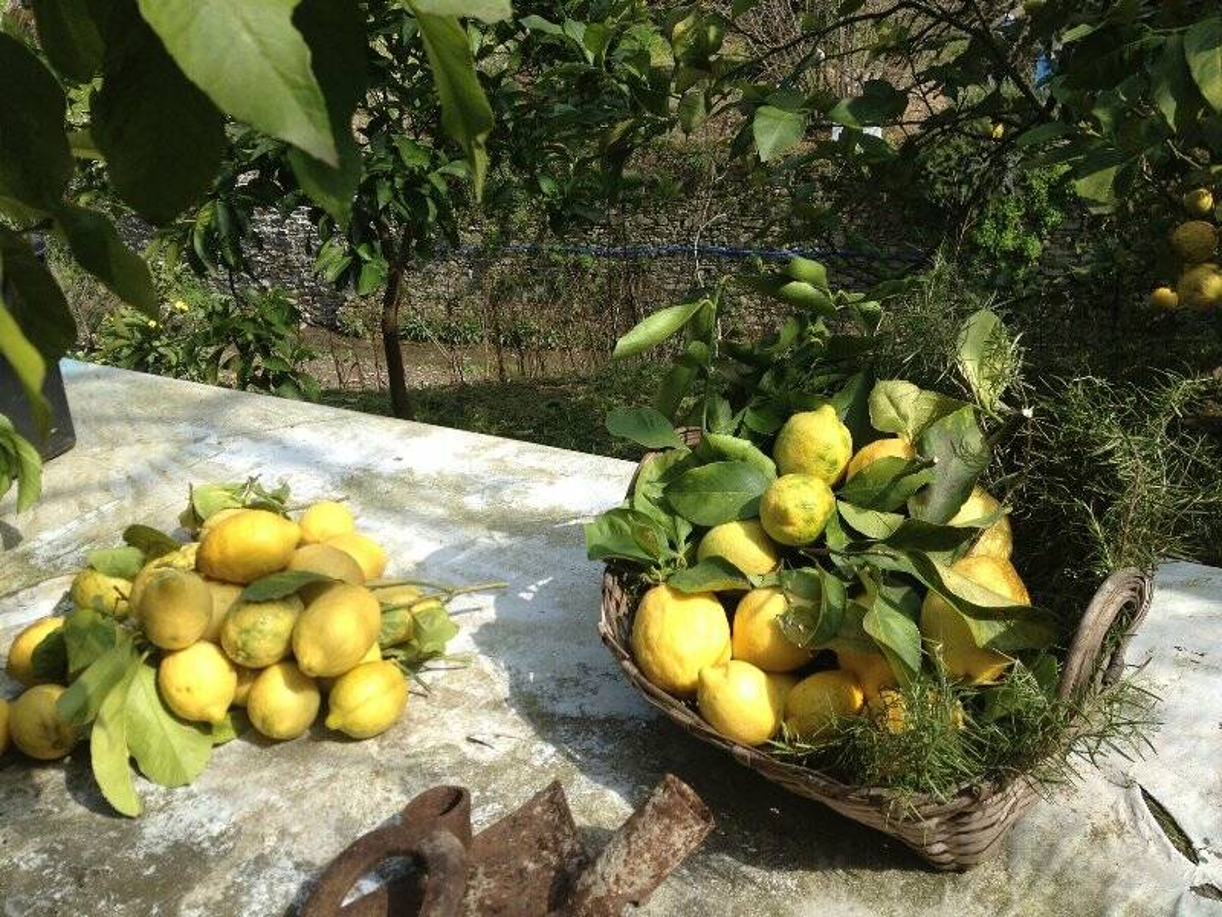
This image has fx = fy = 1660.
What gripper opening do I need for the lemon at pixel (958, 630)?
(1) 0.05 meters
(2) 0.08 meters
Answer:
(2) 0.08 meters
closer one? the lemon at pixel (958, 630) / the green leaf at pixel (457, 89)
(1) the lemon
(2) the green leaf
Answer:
(2) the green leaf
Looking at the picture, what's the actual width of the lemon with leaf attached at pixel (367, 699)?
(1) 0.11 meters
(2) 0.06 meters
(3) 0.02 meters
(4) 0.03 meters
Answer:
(2) 0.06 meters
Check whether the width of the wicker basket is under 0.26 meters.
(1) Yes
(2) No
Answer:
(2) No
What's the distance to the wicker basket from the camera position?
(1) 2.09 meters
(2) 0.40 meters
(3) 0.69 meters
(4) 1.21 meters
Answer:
(4) 1.21 meters
